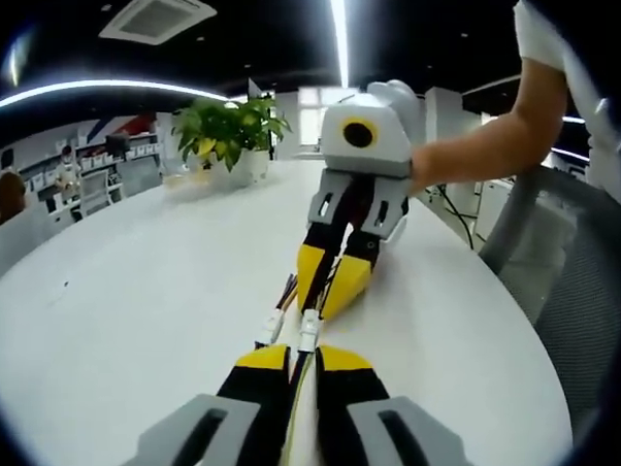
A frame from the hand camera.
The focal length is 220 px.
what is distance of pixel (155, 203) to the camera
In centimeters, please. Round it. 56
Pixel (155, 203) and the round white table located at (133, 329): distance? In centimeters, please. Round it. 58
Range to the round white table located at (133, 329)? In centimeters, please. Round it. 13
Assess if pixel (426, 213) is at a larger distance from the camera than pixel (150, 338). (Y/N) Y
How far is pixel (238, 77) from me, looking through this camera? In centimeters, please. Round it. 409
Please report the distance between the lens and pixel (236, 152). In centimeters, please. Round it. 57
Distance from camera: which is greater, pixel (390, 327) or pixel (205, 200)? pixel (205, 200)
I want to know how far pixel (426, 213) is from pixel (150, 338). In centimeters, please. Round it. 51
